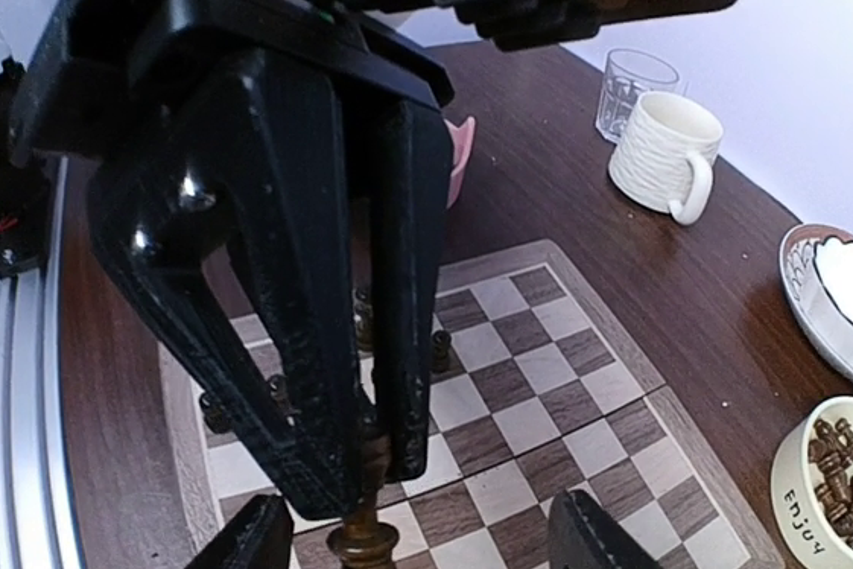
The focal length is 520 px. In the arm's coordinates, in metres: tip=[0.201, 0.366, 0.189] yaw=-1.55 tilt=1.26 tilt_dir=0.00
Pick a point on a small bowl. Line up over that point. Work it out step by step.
Small bowl: pixel (811, 539)
Going straight down, the gripper lands at: (419, 528)
Offset right in the picture ≈ 0.245 m
Offset up in the picture ≈ 0.006 m (measured in the arm's xy plane; from this camera angle, the point appears below the landing spot)
Picture right, in the arm's axes = (cos(yaw), sin(yaw)) = (cos(-1.55), sin(-1.55)) = (0.021, -1.000)
Picture up, in the arm's axes = (-sin(yaw), cos(yaw)) = (1.000, 0.021)
Move = offset right * picture right + offset up * picture up = 0.245 * (0.021, -1.000) + 0.006 * (1.000, 0.021) = (0.011, -0.245) m
Goal = tip + move = (0.201, 0.366) + (0.011, -0.245) = (0.212, 0.121) m
Distance to move = sqrt(0.011^2 + (-0.245)^2) = 0.245 m
Already lined up (within 0.02 m)? 0.245 >= 0.02, so no
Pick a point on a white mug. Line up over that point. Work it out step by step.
White mug: pixel (663, 158)
Going straight down, the gripper lands at: (419, 528)
Offset right in the picture ≈ 0.229 m
Offset up in the picture ≈ 0.334 m
Picture right, in the arm's axes = (cos(yaw), sin(yaw)) = (cos(-1.55), sin(-1.55)) = (0.021, -1.000)
Picture up, in the arm's axes = (-sin(yaw), cos(yaw)) = (1.000, 0.021)
Move = offset right * picture right + offset up * picture up = 0.229 * (0.021, -1.000) + 0.334 * (1.000, 0.021) = (0.339, -0.222) m
Goal = tip + move = (0.201, 0.366) + (0.339, -0.222) = (0.540, 0.144) m
Distance to move = sqrt(0.339^2 + (-0.222)^2) = 0.405 m
Already lined up (within 0.02 m)? 0.405 >= 0.02, so no
